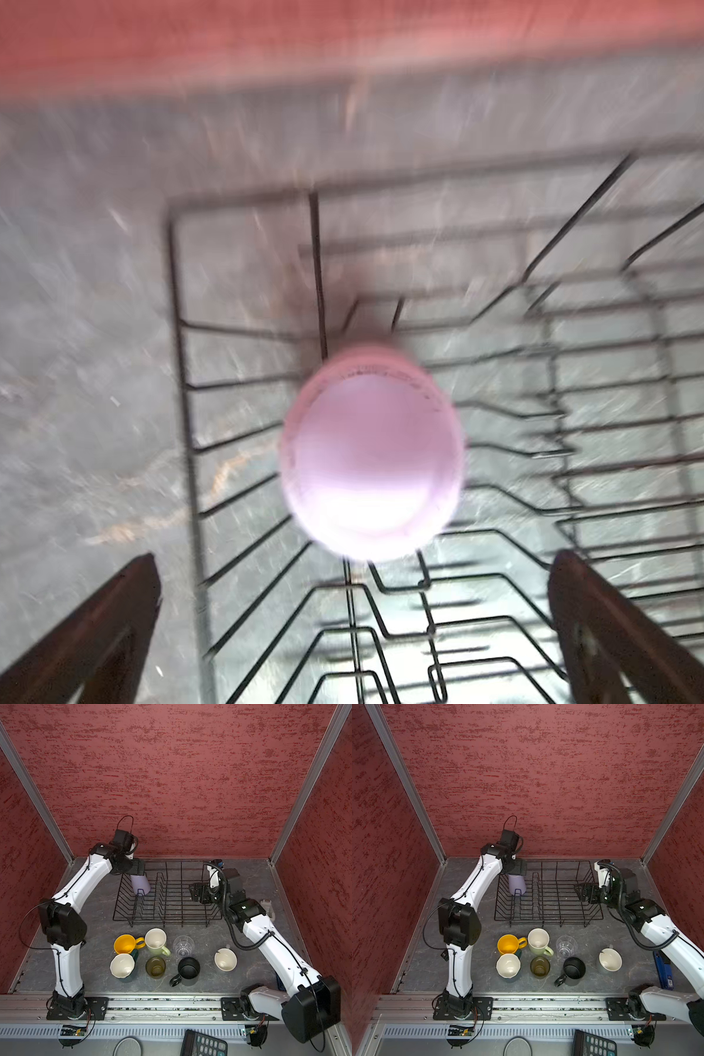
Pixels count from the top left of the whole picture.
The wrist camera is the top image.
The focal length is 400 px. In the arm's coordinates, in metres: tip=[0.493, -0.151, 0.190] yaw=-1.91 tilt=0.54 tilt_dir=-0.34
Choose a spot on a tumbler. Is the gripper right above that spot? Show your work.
Tumbler: pixel (370, 462)
Where the gripper would land: (353, 524)
Offset right in the image ≈ 0.005 m
Offset up in the image ≈ 0.019 m
Image right, in the arm's axes = (cos(yaw), sin(yaw)) = (cos(-1.91), sin(-1.91)) = (-0.333, -0.943)
Image up, in the arm's axes = (-sin(yaw), cos(yaw)) = (0.943, -0.333)
Move = offset right × image right + offset up × image up = 0.005 × (-0.333, -0.943) + 0.019 × (0.943, -0.333) = (0.016, -0.011) m
Target = tip + move = (0.493, -0.151) + (0.016, -0.011) = (0.509, -0.162) m
Distance to move = √(0.016² + (-0.011)²) = 0.019 m
Lined up (within 0.02 m)? 0.019 < 0.02, so yes
